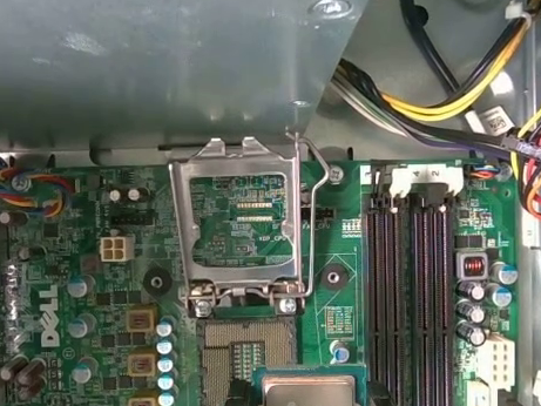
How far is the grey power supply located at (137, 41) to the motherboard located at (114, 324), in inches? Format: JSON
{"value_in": 5.7}
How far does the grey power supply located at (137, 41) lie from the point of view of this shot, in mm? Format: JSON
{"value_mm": 81}
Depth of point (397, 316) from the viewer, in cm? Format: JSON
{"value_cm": 19.2}
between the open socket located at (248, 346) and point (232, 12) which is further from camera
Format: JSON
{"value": "open socket located at (248, 346)"}
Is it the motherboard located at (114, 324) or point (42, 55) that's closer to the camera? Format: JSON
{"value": "point (42, 55)"}
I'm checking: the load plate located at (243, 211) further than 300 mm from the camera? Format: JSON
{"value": false}
